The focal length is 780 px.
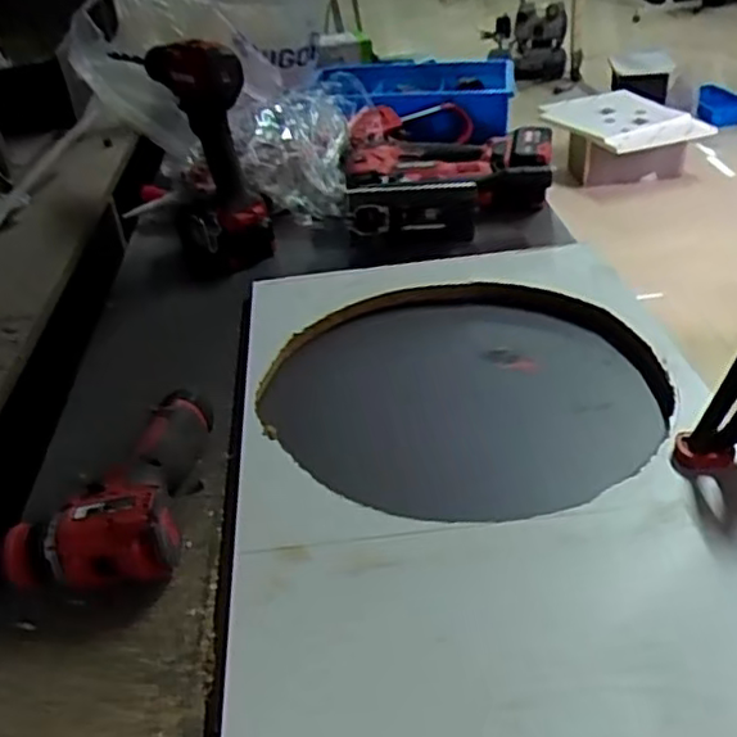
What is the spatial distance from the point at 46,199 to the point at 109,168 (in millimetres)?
128

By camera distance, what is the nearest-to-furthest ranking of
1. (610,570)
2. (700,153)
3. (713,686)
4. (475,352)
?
(713,686)
(610,570)
(475,352)
(700,153)

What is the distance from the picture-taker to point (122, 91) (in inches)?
43.17

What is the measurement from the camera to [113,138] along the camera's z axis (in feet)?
3.544

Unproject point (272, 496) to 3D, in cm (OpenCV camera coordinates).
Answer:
(-7.1, 9.5, 57.7)

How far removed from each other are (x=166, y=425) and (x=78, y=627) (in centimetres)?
16.4

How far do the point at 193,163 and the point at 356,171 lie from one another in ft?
0.719

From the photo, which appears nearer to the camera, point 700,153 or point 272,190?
point 272,190

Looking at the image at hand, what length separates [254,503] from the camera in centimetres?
56.7

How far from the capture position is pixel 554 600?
483 millimetres

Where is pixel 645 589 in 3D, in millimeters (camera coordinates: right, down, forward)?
(173, 139, 486)

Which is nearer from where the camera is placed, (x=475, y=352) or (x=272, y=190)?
(x=475, y=352)

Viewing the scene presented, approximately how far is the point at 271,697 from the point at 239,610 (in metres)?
0.066

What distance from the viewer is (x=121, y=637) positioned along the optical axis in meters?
0.513

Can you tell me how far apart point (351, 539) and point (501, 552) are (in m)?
0.103

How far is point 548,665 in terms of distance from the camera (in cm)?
44.6

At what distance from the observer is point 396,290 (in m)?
0.832

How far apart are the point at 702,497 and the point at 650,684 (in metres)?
0.172

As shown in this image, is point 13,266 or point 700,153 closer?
point 13,266

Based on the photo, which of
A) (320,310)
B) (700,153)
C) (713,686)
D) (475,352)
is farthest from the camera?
(700,153)

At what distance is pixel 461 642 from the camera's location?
46.3 cm

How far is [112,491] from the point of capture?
1.848ft

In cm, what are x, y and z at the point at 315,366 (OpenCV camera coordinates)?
(-5.0, -0.2, 73.2)
